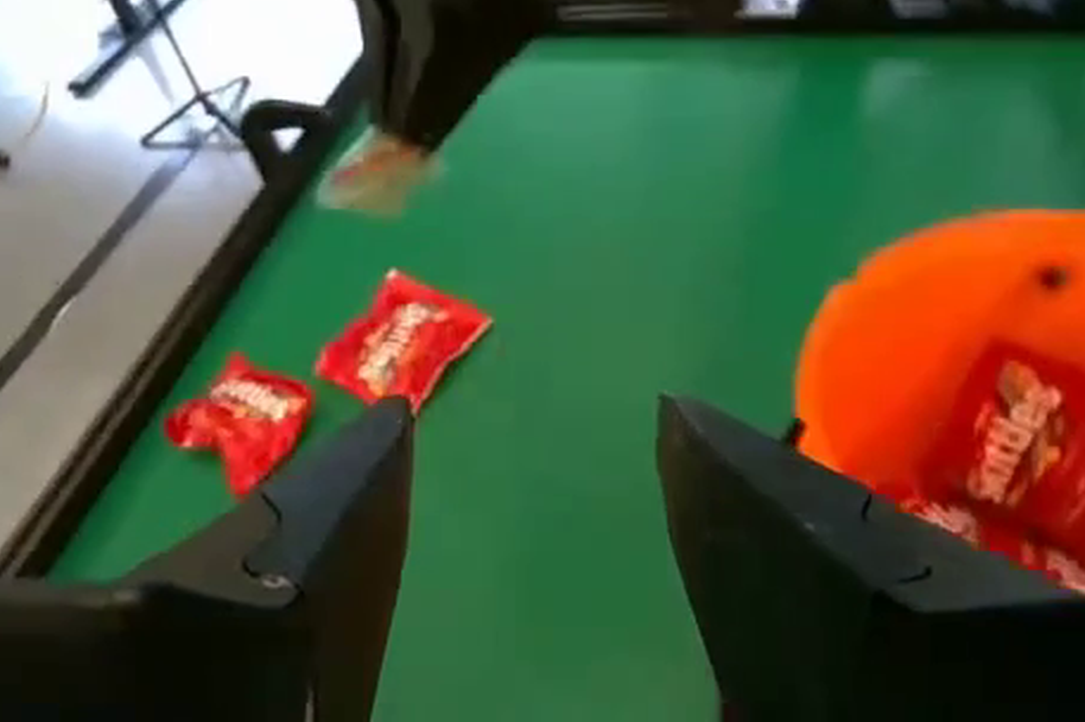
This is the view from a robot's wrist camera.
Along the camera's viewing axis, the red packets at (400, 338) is 44.5 cm out.
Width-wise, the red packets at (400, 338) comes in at 8.2 cm.
